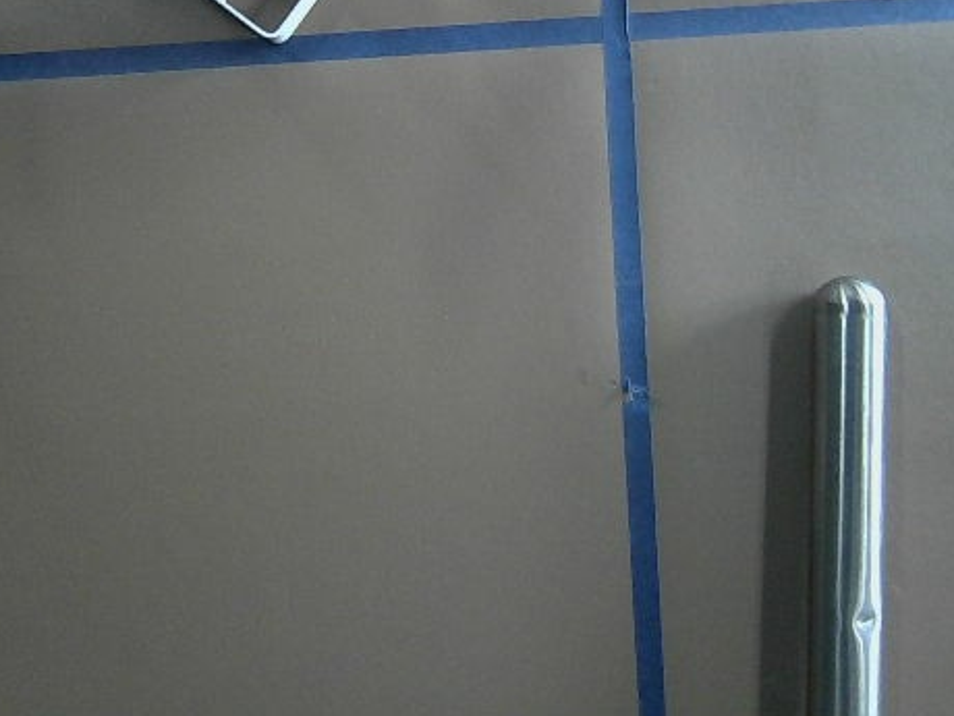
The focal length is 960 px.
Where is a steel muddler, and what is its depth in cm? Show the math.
Position in the image: (849, 515)
Edges: (814, 498), (885, 499)
Apparent span = √((885 - 814)² + (499 - 498)²) = 71 px
Actual span ≈ 2.4 cm
Depth = focal length × actual span / apparent span = 960 × 2.4 / 71 = 32.5 cm
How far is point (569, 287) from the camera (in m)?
0.351
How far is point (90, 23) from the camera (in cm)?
35.1
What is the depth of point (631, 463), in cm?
35.3
